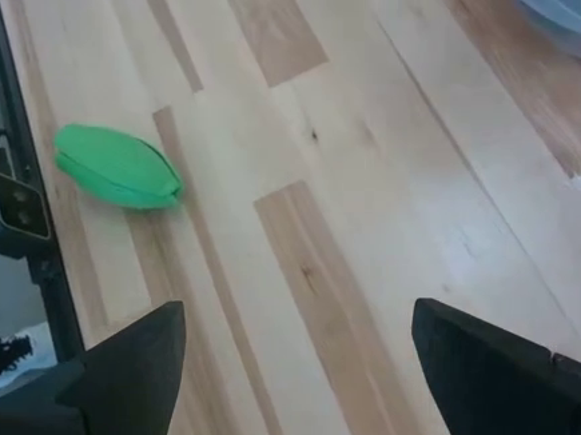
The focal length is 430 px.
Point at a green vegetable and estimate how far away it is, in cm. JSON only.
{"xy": [119, 167], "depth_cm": 27.6}
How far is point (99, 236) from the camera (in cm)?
30.7
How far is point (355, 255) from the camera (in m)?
0.267
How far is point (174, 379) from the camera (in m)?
0.094
